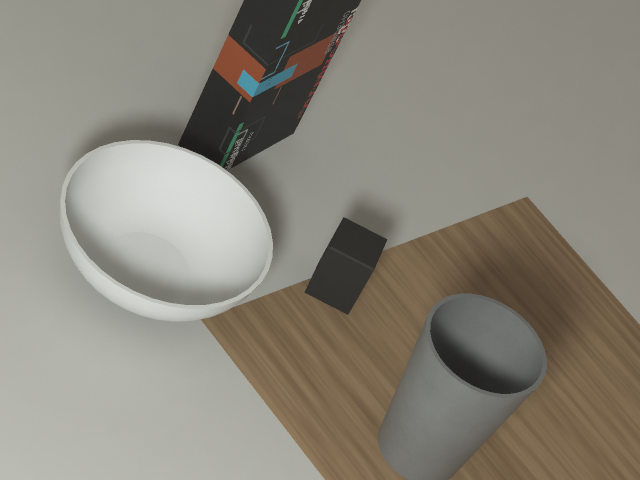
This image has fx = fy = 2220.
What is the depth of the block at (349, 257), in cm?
151.5
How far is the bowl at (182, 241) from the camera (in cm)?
141.3
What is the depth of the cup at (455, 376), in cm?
144.6
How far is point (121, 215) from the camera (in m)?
1.47
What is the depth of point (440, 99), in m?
1.68
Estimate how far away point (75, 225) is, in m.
1.43
